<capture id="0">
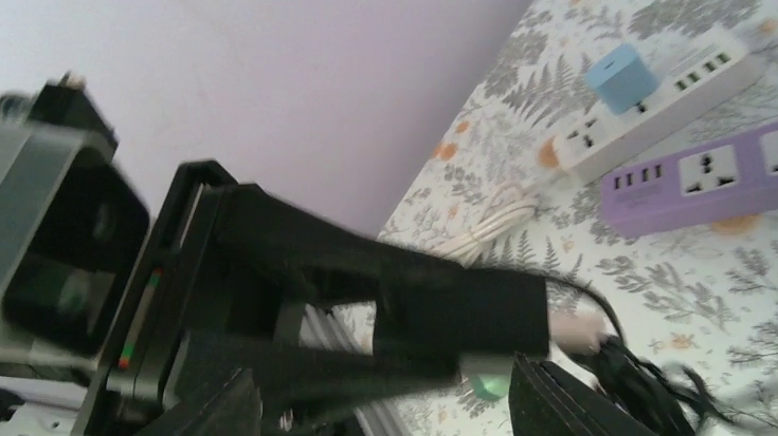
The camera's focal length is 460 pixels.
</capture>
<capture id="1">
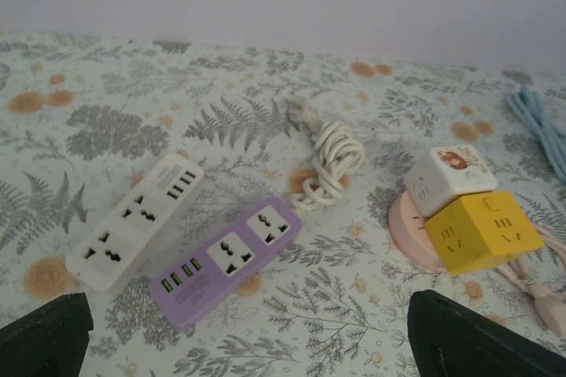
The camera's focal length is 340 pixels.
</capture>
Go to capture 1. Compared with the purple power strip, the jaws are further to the right in the image.
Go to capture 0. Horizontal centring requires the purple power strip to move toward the left.
